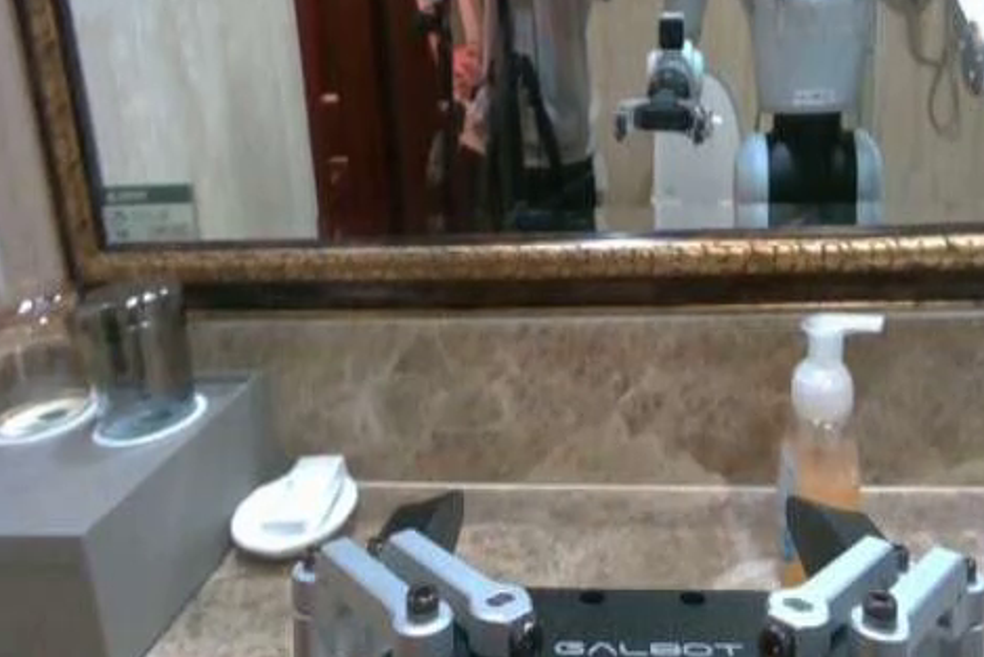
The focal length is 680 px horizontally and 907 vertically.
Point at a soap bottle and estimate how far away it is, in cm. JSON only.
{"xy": [819, 452], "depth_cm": 40.7}
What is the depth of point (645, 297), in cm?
50.3
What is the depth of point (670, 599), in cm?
13.4
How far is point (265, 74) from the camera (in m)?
0.94
